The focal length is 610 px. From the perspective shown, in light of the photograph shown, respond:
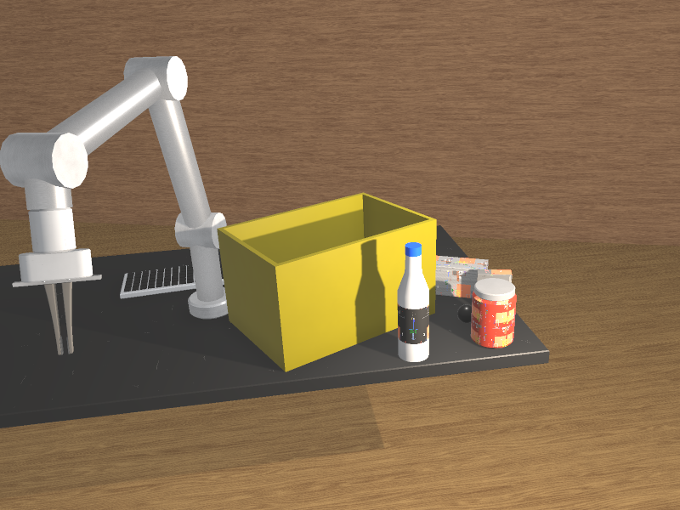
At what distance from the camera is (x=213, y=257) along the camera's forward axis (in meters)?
1.36

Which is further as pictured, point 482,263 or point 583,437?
point 583,437

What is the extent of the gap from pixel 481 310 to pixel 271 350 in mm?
416

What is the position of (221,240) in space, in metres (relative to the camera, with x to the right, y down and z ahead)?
(-0.248, -0.031, 1.282)

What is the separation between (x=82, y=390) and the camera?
3.755ft

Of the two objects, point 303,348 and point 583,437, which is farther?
point 583,437

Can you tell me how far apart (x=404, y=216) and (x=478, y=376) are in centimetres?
158.7

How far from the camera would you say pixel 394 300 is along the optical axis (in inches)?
50.25

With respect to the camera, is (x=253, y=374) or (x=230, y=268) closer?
(x=253, y=374)

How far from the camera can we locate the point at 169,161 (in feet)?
4.00

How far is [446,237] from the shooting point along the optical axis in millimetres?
1778

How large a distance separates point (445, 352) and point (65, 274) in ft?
2.31

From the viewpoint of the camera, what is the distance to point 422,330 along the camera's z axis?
1157 mm

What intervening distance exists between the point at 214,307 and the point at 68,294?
0.48m

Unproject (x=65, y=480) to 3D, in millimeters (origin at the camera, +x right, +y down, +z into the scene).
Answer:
(-1006, 826, 2240)

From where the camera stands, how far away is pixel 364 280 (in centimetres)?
121.2

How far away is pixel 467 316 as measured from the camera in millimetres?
1288
